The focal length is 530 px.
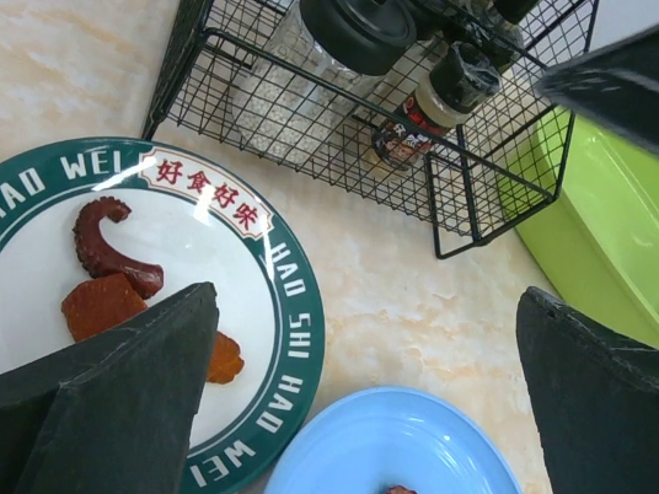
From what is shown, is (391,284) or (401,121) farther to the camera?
(391,284)

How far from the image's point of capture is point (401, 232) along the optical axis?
1.417ft

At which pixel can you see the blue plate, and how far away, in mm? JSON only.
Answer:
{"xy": [373, 458], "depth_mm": 320}

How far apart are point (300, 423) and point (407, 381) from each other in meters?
0.107

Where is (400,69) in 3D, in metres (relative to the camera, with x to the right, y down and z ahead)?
(0.051, -0.126, 0.370)

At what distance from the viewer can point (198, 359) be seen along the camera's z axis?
0.137 m

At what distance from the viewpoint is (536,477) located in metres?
0.394

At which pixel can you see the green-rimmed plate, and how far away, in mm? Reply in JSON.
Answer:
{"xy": [294, 305], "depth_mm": 328}

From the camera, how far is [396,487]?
0.316m

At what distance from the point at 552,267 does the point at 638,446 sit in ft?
1.459

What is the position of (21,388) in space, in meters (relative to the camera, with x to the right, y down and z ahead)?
(-0.045, 0.021, 0.080)

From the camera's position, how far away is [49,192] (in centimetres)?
28.2

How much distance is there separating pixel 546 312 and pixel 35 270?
0.244 meters

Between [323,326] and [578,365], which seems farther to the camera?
[323,326]

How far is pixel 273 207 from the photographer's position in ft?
1.226

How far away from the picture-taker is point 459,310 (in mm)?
429

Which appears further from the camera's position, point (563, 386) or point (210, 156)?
point (210, 156)

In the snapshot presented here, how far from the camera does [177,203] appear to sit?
0.324 m
